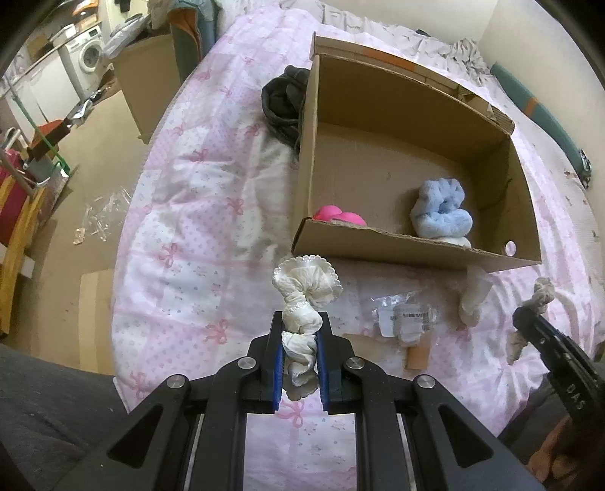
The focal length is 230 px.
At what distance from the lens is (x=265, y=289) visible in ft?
0.64

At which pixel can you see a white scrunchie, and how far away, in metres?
(302, 318), 0.097 metres

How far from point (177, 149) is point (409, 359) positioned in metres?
0.36

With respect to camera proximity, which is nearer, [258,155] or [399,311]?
[399,311]

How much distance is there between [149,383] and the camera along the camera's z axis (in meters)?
0.14

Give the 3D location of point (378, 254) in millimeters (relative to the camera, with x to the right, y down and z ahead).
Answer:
(65, -2, 187)

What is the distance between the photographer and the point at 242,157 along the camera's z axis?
25.9 cm

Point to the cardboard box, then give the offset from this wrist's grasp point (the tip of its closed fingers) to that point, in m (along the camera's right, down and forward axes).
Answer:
(408,253), offset (0.088, -0.038, 0.042)

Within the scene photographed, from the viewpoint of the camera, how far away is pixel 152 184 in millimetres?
251

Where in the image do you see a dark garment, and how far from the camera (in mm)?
(284, 102), 261 mm

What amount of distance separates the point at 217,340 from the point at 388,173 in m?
0.26

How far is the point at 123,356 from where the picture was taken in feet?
0.49

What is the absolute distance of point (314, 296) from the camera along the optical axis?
10.7 centimetres

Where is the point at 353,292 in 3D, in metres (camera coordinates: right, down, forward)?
(0.049, 0.032, 0.206)

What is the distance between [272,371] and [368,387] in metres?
0.03

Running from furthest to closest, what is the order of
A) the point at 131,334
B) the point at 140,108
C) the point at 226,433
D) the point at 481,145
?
the point at 140,108 → the point at 481,145 → the point at 131,334 → the point at 226,433

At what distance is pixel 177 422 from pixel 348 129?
0.32 metres

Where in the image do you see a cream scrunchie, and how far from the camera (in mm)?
(304,289), 107 mm

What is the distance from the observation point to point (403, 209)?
247 mm

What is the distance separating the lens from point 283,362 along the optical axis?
0.09 metres
